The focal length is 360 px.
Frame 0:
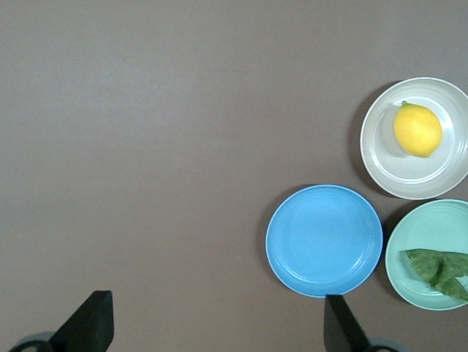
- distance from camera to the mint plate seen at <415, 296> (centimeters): 61.6
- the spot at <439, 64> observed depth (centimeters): 58.0
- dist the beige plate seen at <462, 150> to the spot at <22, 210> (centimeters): 75.5
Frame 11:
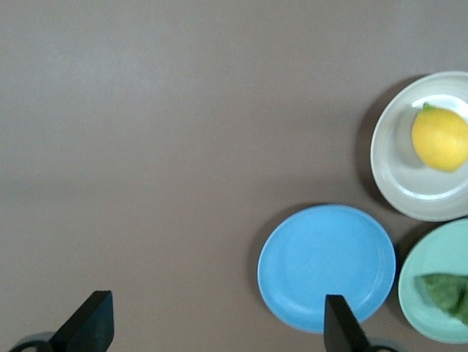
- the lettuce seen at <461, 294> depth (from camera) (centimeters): 52.5
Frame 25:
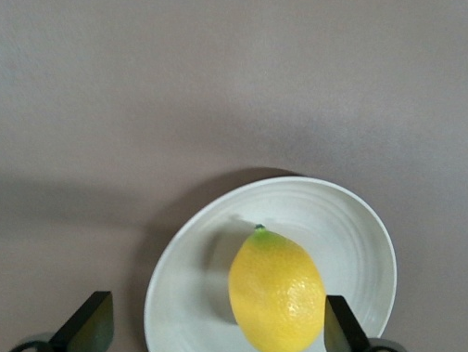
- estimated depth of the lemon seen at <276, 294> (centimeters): 22.1
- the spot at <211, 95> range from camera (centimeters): 24.8
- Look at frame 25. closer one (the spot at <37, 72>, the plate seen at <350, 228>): spot at <37, 72>
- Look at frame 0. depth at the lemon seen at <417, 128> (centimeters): 53.1
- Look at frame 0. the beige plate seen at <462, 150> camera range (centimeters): 58.1
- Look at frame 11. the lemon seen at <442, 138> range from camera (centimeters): 42.4
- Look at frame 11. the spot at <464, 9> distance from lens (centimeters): 45.1
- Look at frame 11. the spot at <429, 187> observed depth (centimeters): 49.4
